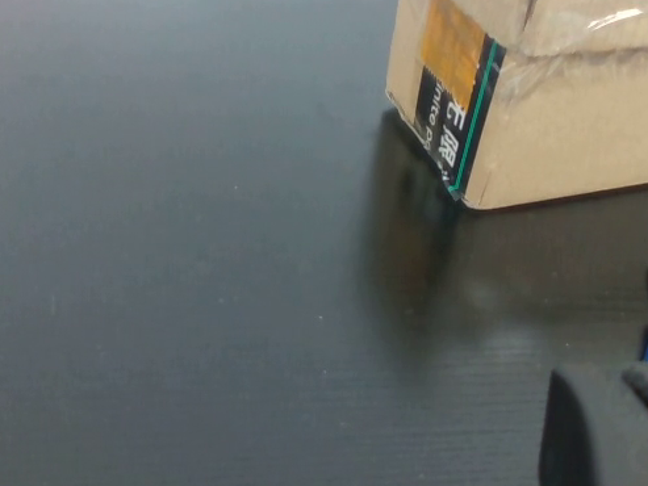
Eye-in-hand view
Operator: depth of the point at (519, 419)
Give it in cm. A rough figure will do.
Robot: 29 cm.
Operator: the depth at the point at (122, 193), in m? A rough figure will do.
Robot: 0.38 m.
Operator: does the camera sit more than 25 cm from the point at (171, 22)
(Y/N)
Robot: Y.
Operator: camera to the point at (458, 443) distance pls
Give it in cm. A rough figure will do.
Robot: 28 cm.
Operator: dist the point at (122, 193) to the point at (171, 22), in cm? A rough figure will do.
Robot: 20 cm.
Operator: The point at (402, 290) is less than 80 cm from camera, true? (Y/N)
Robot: Y.
